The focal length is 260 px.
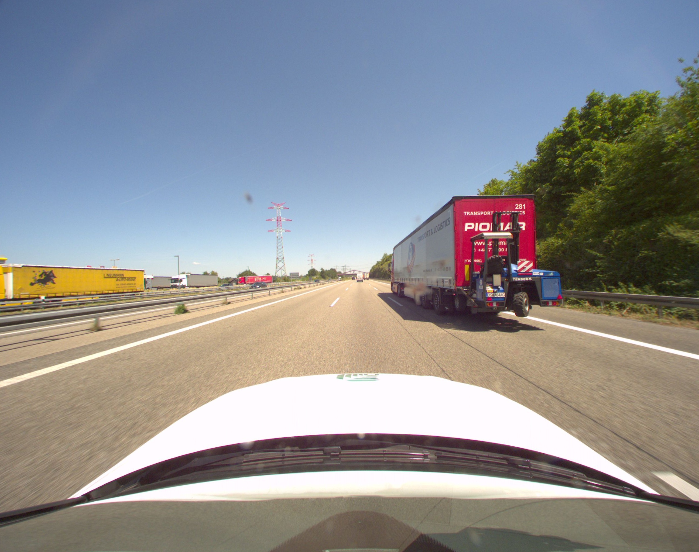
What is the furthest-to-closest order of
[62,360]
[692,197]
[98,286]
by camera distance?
[98,286] > [692,197] > [62,360]

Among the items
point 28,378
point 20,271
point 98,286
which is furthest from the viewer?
point 98,286

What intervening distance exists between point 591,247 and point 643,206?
2654 millimetres

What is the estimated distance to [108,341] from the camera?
656 centimetres

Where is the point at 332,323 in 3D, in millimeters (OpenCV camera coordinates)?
(-747, 1628, 8758)

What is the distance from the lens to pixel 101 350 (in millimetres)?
5649

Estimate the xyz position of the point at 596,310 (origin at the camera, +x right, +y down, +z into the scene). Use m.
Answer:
(10.12, 1.47, 10.92)

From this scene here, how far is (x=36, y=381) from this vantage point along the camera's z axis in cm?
390

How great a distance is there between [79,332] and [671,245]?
21797 mm

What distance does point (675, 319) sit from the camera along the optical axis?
27.8ft

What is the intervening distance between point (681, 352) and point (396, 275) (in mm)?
16217

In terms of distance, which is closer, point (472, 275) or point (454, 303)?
point (472, 275)

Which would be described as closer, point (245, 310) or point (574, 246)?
point (245, 310)

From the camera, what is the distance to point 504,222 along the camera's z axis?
723 centimetres

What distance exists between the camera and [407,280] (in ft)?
52.4

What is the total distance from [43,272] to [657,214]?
4512cm

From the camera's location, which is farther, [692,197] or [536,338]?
[692,197]

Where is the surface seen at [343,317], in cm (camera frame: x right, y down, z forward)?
(-41, 163, 1005)

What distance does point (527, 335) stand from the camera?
21.5 ft

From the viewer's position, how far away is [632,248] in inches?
481

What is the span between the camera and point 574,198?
700 inches

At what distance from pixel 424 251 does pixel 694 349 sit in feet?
26.8

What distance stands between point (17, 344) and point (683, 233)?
21.5m
